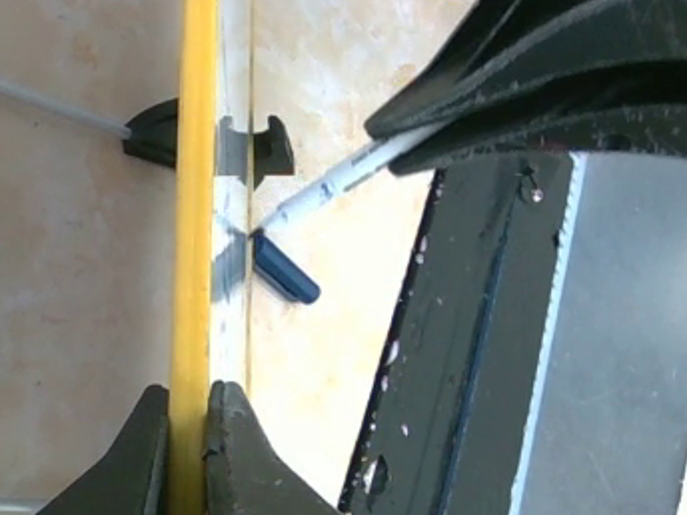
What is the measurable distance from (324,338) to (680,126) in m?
0.203

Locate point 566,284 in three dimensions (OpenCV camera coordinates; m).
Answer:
(0.139, 0.018, 0.587)

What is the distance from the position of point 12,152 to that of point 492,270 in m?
0.307

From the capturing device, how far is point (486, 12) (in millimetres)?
304

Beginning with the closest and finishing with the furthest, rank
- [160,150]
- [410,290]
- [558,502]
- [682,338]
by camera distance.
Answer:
[160,150] → [410,290] → [558,502] → [682,338]

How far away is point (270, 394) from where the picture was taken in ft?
1.247

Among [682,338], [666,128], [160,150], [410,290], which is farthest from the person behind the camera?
[682,338]

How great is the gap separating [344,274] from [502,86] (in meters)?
0.175

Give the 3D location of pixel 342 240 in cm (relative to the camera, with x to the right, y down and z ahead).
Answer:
(-0.2, -0.8, 43.6)

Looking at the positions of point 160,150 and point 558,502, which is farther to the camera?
point 558,502

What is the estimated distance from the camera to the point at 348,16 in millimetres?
473

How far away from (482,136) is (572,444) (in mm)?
324

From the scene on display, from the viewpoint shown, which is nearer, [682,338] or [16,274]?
[16,274]

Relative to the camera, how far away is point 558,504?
535 mm

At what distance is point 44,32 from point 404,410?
0.252 meters

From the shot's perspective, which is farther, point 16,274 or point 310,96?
point 310,96

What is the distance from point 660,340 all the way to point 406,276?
0.290m

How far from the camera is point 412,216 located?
0.482 metres

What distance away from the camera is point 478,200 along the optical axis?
20.83 inches

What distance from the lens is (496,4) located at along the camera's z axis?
0.995 ft

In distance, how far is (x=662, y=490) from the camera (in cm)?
64.0

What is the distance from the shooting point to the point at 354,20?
47.6 cm

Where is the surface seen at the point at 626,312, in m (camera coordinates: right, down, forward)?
(0.193, 0.039, 0.645)
